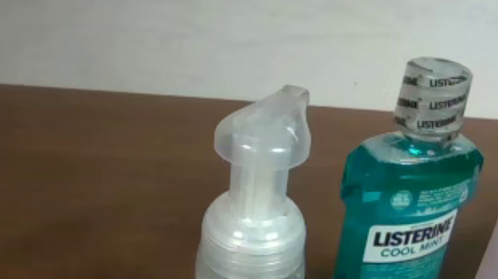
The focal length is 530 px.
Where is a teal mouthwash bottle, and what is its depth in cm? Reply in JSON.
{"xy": [413, 168], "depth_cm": 24.7}
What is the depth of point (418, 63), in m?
0.243
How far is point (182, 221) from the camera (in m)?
0.410
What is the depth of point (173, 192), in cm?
44.5
